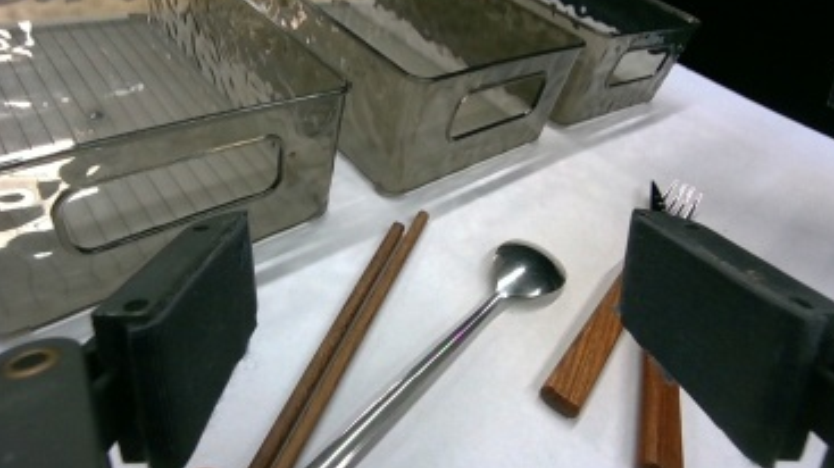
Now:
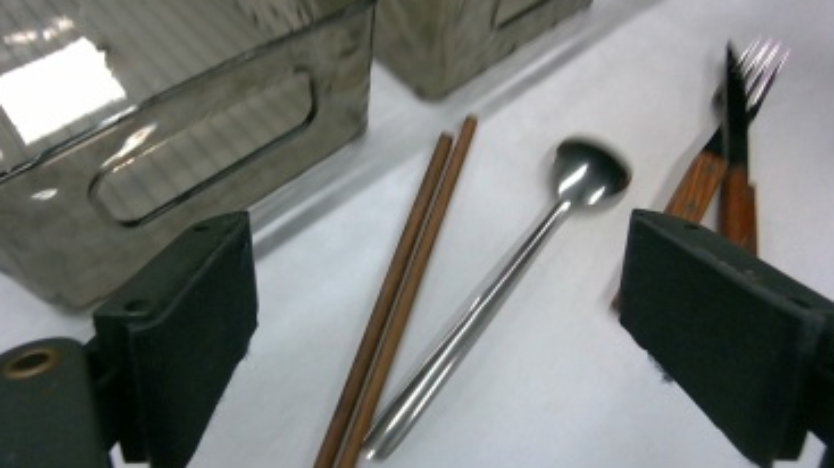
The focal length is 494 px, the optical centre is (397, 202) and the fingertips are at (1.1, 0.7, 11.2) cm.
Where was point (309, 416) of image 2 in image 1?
out of view
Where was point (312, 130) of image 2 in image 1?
[273, 200]
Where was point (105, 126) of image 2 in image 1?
[84, 147]
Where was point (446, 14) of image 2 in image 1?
[407, 118]
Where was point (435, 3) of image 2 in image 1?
[398, 107]
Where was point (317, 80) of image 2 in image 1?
[285, 151]
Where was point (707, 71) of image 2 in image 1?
[636, 204]
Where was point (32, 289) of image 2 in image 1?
out of view
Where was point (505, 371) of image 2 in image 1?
[430, 446]
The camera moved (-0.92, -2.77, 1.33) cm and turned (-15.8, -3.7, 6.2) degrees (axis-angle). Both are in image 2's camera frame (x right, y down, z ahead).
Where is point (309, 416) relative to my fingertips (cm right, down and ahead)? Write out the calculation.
In image 1: out of view, so can't triangulate
Estimated depth ≈ 16.9 cm
Right of the camera = (x - centre x) * depth / focal length = (309 - 397) * 16.9 / 494 = -3.0 cm
Down from the camera = (y - centre y) * depth / focal length = (416 - 202) * 16.9 / 494 = 7.3 cm
From the fingertips = (right, down, depth) - fingertips = (-3.0, 7.3, 16.9) - (1.1, 0.7, 11.2) = (-4.1, 6.6, 5.7) cm
Between the fingers? no
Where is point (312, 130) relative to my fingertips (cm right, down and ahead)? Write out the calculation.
In image 1: (273, 200)
Lens distortion: small
With the camera's turn undone = (273, 200) rotated by (15.8, 3.7, -6.2) degrees = (296, 74)
Parallax in y = 74 - 130 = -56 px
Pixels from centre = 74 - 202 = -128 px
Depth = (focal length * move down - pixels from centre * move ahead) / parallax = (494 * (-2.77) - (-128) * 1.33) / (-56) = (-1368.38 - (-170.24)) / (-56) = -1198.14 / (-56) = 21.4 cm
Right of the camera = (x - centre x) * depth / focal length = (312 - 397) * 21.4 / 494 = -3.7 cm
Down from the camera = (y - centre y) * depth / focal length = (130 - 202) * 21.4 / 494 = -3.1 cm
From the fingertips = (right, down, depth) - fingertips = (-3.7, -3.1, 21.4) - (1.1, 0.7, 11.2) = (-4.8, -3.8, 10.2) cm
Between the fingers? no
